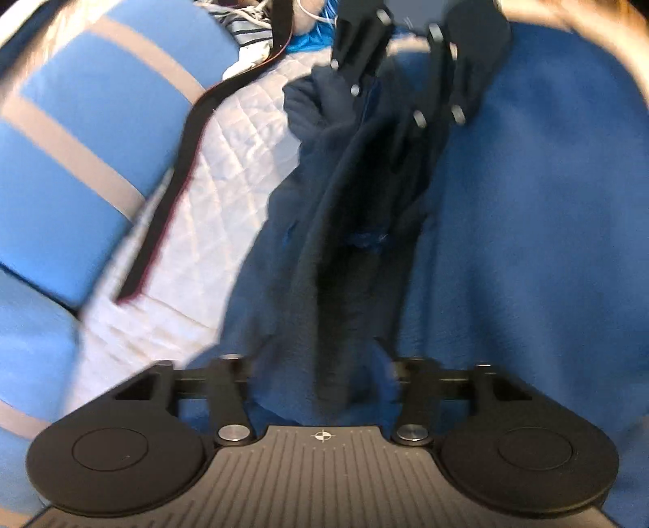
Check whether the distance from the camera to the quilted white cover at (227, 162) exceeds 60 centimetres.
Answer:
no
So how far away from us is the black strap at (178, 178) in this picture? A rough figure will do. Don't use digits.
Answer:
thirty-nine centimetres
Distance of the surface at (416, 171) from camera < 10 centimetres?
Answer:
no
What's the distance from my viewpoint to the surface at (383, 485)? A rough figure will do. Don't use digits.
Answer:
five centimetres
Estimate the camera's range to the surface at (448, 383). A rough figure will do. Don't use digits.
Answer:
eight centimetres
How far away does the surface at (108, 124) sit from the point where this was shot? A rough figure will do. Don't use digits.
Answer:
thirty-two centimetres
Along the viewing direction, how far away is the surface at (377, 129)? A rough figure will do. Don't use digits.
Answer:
nineteen centimetres
